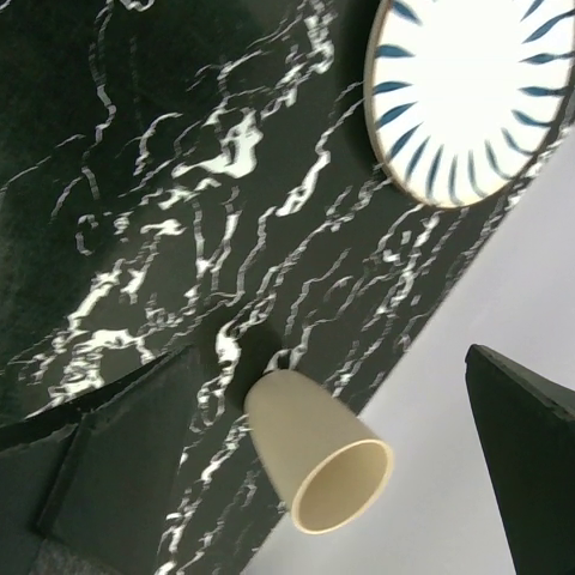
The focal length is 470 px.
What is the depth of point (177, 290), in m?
0.300
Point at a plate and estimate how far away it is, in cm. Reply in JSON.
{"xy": [467, 78], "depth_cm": 34.7}
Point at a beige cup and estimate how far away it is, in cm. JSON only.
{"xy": [332, 440], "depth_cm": 29.6}
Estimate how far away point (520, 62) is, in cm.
36.8
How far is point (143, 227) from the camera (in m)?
0.270
